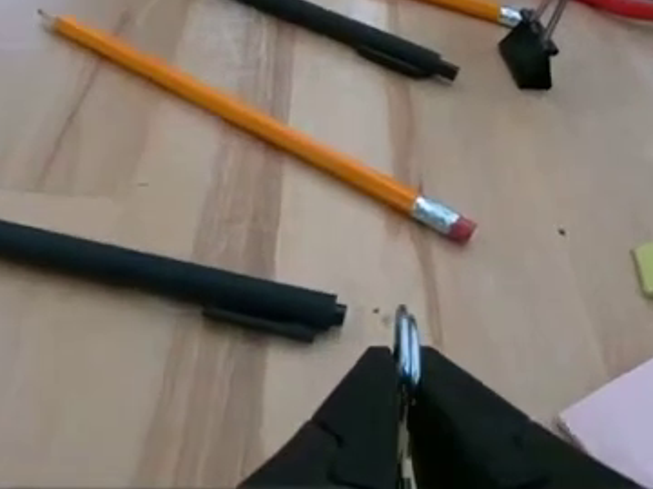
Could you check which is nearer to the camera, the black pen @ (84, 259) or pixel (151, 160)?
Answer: The black pen @ (84, 259) is closest.
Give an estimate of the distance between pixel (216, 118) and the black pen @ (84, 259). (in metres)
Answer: 0.076 m or so.
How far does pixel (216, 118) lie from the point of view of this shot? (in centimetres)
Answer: Maybe 20.9 cm.
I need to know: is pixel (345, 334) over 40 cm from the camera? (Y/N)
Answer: N
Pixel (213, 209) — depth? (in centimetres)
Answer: I'd say 18.0 cm.
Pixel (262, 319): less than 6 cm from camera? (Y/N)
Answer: N
